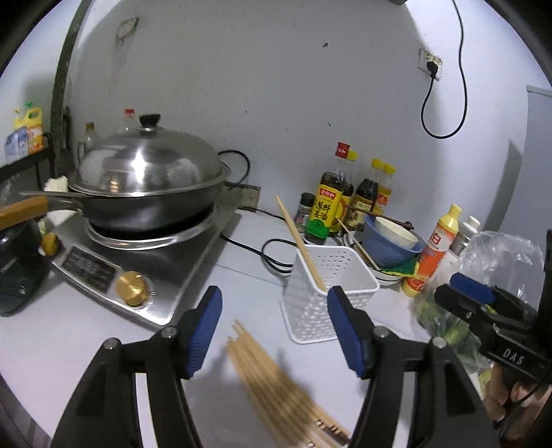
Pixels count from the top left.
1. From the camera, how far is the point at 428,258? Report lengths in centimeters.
Approx. 36.9 centimeters.
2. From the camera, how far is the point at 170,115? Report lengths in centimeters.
Approx. 51.2 centimeters.
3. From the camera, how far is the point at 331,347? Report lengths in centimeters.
Approx. 28.8 centimeters.
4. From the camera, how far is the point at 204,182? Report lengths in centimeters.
Approx. 31.1 centimeters.
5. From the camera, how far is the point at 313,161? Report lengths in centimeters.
Approx. 56.5 centimeters.
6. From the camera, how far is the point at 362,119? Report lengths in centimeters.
Approx. 48.8 centimeters.
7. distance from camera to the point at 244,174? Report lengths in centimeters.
Approx. 59.8 centimeters.
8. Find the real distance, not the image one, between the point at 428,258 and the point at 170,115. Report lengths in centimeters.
Approx. 78.2 centimeters.
